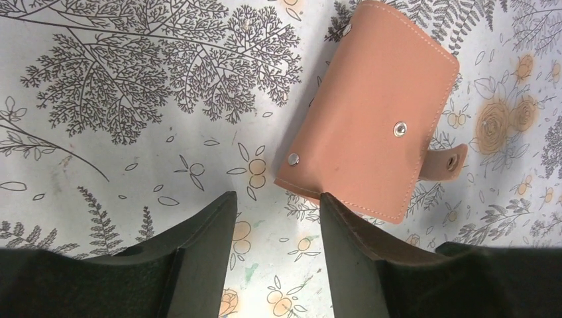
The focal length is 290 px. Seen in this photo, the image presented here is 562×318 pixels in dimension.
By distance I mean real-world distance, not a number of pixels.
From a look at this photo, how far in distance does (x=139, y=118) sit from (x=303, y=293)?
0.462 feet

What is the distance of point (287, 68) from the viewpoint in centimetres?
15.2

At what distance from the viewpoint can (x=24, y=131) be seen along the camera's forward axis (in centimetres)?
11.4

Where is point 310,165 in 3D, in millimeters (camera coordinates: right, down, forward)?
(14, 2, 144)

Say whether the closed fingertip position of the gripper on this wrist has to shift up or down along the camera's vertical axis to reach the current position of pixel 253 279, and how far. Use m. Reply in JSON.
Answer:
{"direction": "down", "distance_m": 0.050}

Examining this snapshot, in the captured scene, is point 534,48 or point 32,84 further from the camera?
point 534,48

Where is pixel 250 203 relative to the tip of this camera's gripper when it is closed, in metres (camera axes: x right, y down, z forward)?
(-0.015, 0.004, 0.008)

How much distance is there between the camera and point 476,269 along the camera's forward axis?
0.123 ft

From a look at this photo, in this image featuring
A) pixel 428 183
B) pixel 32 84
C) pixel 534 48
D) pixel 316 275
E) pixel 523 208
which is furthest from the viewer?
pixel 523 208

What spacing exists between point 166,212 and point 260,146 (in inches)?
2.30

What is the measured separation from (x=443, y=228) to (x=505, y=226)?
0.276 feet

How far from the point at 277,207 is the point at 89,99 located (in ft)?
0.344

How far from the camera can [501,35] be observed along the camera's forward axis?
0.212 metres

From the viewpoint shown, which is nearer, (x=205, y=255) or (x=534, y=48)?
(x=205, y=255)

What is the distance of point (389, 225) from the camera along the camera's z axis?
200 millimetres

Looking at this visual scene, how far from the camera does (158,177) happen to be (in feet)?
0.448

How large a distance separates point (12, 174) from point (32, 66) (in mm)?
44

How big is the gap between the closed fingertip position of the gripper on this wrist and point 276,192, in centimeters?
1.3

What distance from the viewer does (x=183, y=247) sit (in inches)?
3.04

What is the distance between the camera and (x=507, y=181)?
0.246 metres

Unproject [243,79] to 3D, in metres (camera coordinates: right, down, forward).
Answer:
(-0.020, -0.042, 0.144)

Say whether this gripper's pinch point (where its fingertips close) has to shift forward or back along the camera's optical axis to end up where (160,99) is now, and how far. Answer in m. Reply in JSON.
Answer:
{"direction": "back", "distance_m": 0.018}

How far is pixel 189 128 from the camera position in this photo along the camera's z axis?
138 millimetres

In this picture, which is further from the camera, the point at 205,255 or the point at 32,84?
the point at 32,84

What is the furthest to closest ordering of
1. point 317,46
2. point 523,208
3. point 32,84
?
point 523,208, point 317,46, point 32,84

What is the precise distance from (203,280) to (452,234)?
0.706 ft

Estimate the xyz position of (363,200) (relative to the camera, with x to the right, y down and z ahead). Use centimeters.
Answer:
(4.5, 2.2, 15.9)
